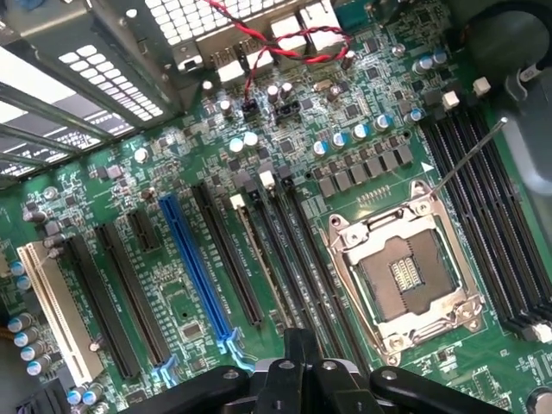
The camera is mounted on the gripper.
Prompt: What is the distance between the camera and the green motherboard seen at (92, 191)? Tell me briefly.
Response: The camera sees the green motherboard seen at (92, 191) at a depth of 20.4 cm.

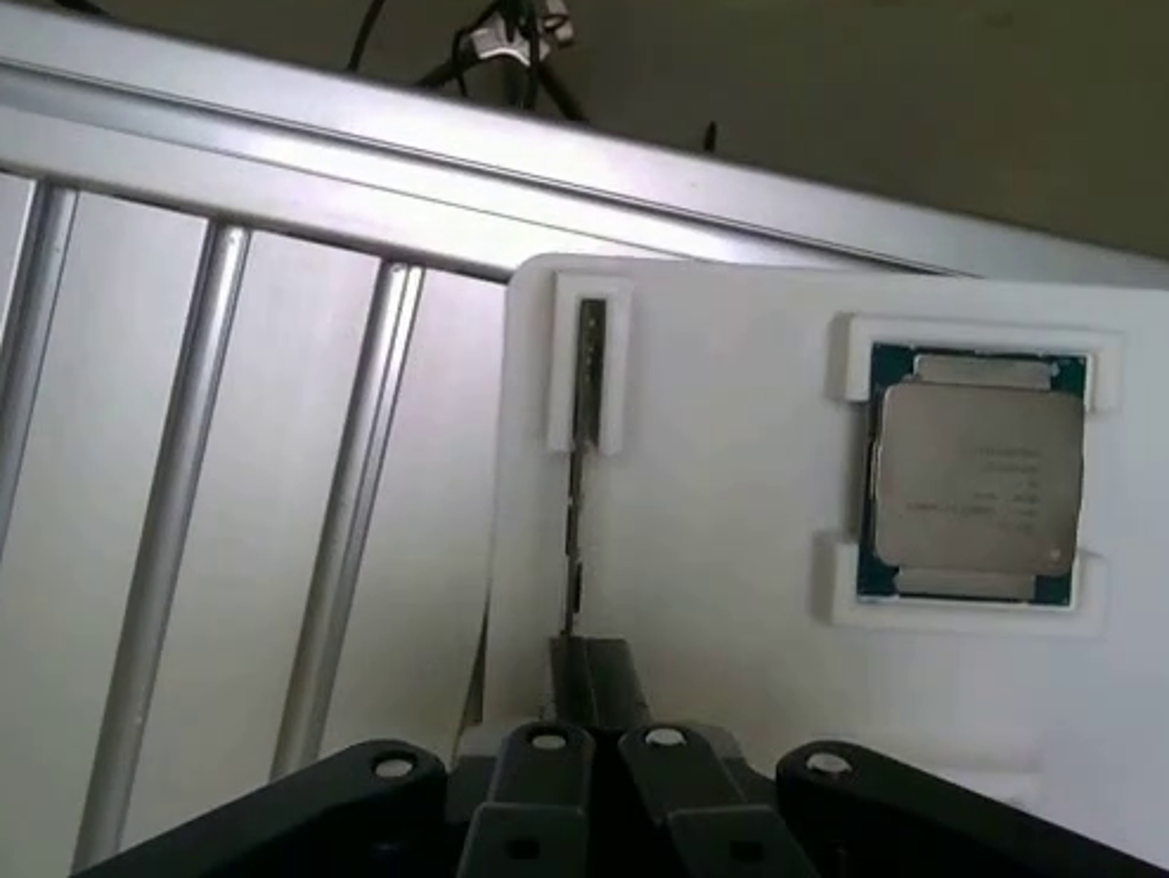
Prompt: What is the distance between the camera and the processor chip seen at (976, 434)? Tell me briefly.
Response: The camera sees the processor chip seen at (976, 434) at a depth of 18.9 cm.

